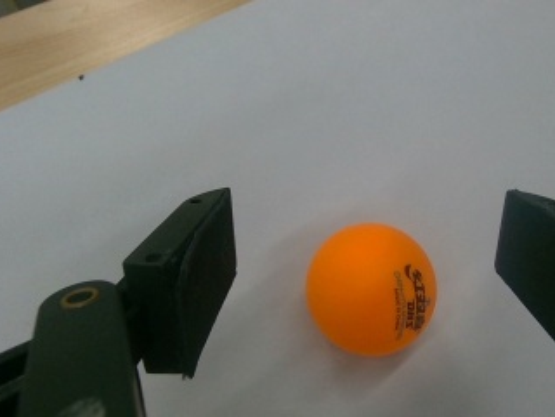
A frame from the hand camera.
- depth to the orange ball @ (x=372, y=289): 10.3 centimetres.
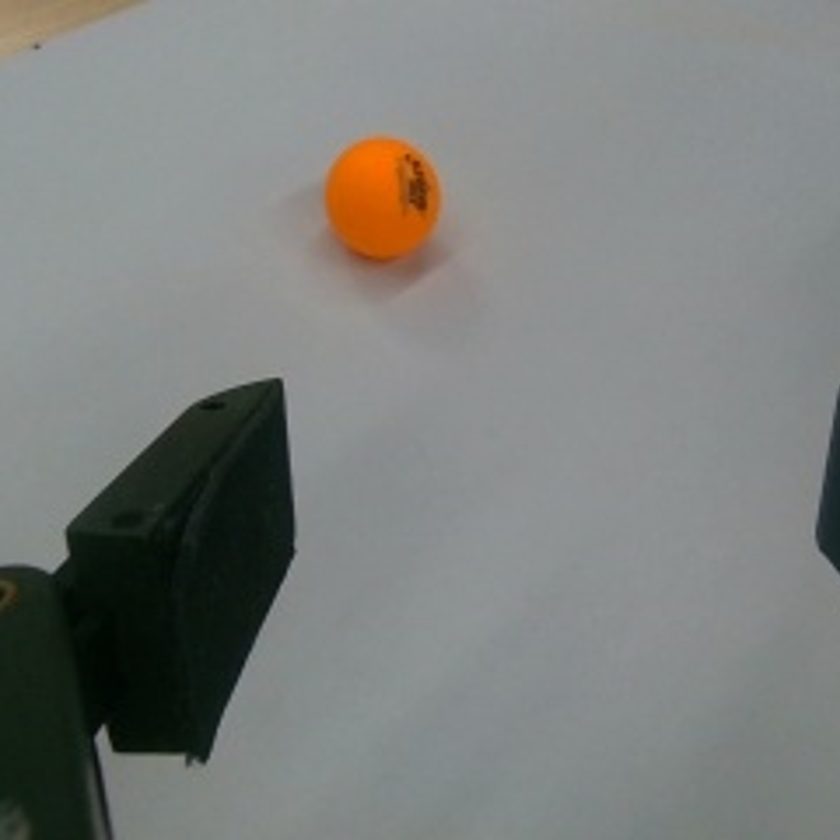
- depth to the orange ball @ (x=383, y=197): 24.9 centimetres.
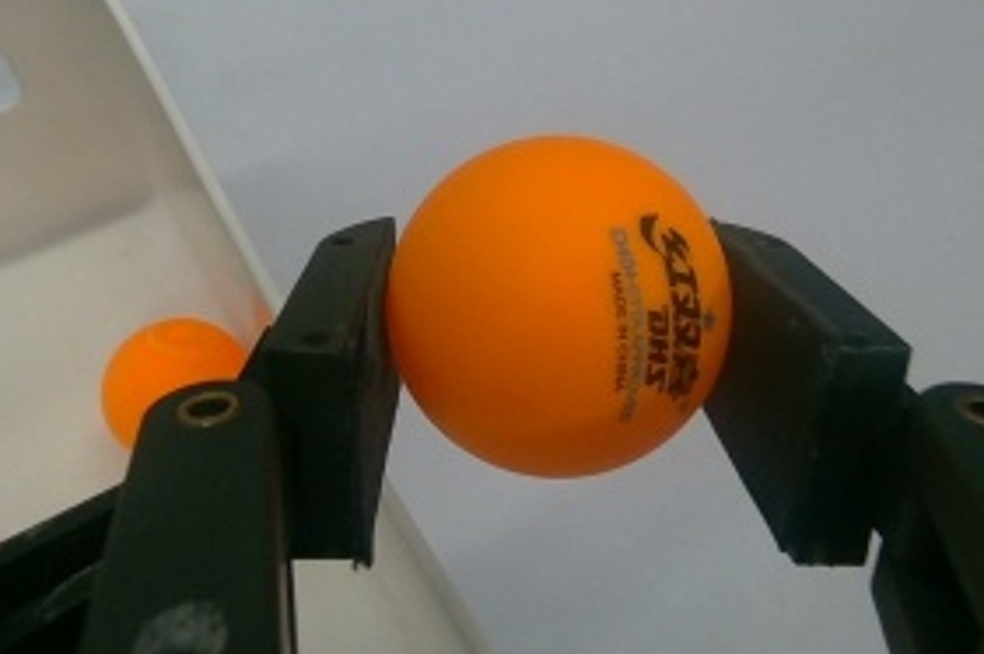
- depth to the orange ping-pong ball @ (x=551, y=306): 8.2 centimetres.
